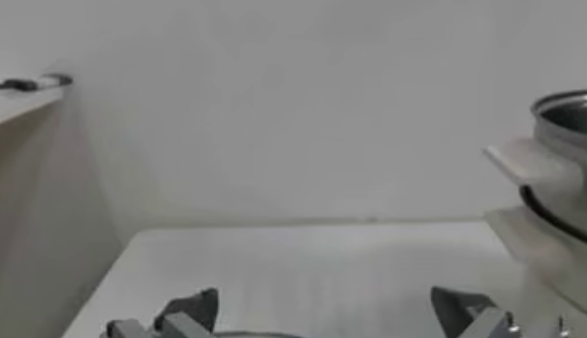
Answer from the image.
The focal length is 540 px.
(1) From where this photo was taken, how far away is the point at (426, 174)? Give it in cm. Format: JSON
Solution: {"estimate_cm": 75.4}
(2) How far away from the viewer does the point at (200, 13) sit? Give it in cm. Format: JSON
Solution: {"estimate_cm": 69.4}
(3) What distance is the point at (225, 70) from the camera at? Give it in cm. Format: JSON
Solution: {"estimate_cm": 71.6}
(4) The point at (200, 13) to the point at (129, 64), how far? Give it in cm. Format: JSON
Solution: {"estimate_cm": 11.9}
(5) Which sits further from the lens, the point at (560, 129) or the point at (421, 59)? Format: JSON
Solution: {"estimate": "point at (421, 59)"}
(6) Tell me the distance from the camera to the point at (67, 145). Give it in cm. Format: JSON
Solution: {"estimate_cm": 75.5}
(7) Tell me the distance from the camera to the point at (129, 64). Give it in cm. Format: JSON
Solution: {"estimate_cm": 71.7}
